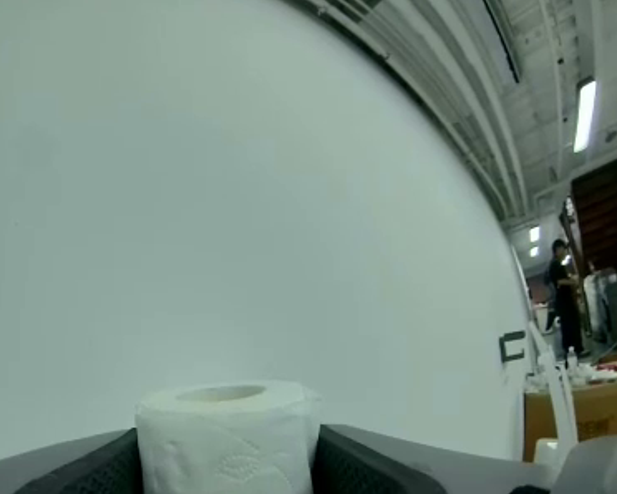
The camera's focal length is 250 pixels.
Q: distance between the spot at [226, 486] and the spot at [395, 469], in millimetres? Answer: 48
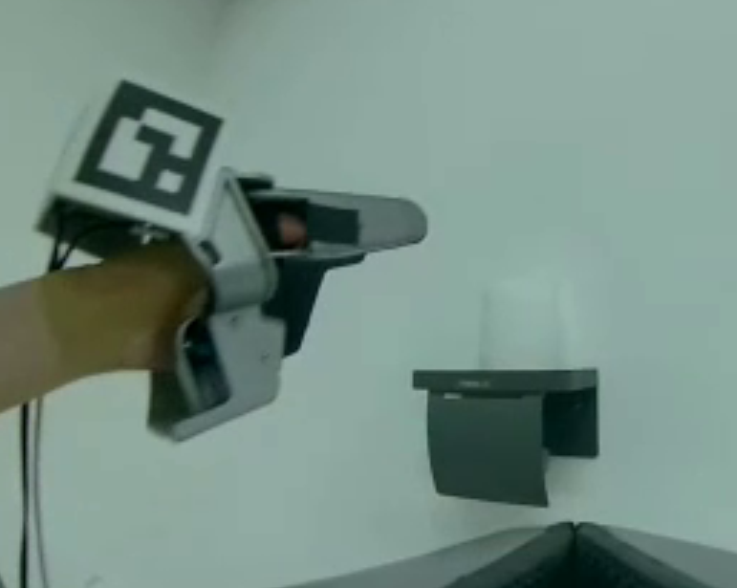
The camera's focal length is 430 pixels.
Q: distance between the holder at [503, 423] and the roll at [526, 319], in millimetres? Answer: 115
